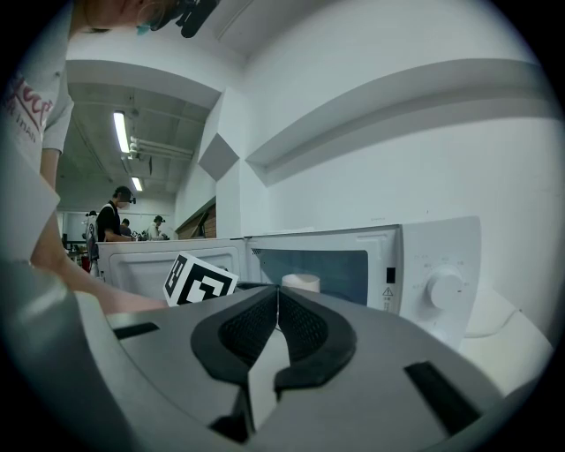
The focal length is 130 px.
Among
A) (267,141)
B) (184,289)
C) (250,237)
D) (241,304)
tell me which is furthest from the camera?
(267,141)

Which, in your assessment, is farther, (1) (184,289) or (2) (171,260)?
(2) (171,260)

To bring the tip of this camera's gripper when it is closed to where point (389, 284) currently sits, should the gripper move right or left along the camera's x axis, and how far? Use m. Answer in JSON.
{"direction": "right", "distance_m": 0.154}

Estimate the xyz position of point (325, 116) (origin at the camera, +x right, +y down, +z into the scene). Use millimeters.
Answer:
(181, -447, 462)

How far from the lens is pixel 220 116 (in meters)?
0.664

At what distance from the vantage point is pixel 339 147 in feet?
1.733

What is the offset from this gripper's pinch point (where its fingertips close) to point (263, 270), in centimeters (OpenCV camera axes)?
(-5.1, 9.6, 28.5)

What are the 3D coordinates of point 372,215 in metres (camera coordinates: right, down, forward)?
(0.336, -0.023, 0.445)

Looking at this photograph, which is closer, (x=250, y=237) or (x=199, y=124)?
(x=250, y=237)

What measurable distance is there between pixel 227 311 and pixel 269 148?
0.765 metres

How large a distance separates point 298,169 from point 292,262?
0.472 metres

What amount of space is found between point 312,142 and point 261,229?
0.558m

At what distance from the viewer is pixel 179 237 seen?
13.275 ft

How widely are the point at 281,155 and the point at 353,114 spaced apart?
453 mm

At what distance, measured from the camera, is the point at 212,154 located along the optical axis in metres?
0.795

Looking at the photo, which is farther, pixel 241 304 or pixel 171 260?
pixel 171 260

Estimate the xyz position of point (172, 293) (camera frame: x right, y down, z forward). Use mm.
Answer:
(-121, 79, 112)

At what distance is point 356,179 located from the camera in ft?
1.590

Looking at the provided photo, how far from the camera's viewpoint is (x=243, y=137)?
0.761 meters

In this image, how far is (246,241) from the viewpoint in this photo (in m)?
0.361

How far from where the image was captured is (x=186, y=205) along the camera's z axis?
2400mm

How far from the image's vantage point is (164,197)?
14.284 ft

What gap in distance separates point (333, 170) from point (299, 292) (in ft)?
1.894

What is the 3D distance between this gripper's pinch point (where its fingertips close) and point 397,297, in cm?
16.0

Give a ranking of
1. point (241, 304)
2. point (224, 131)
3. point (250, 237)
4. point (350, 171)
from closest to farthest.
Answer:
1. point (241, 304)
2. point (250, 237)
3. point (350, 171)
4. point (224, 131)

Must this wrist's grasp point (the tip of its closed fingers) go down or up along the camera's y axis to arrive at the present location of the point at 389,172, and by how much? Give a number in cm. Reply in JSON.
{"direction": "up", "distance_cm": 23.5}

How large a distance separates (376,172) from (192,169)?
2.823 m
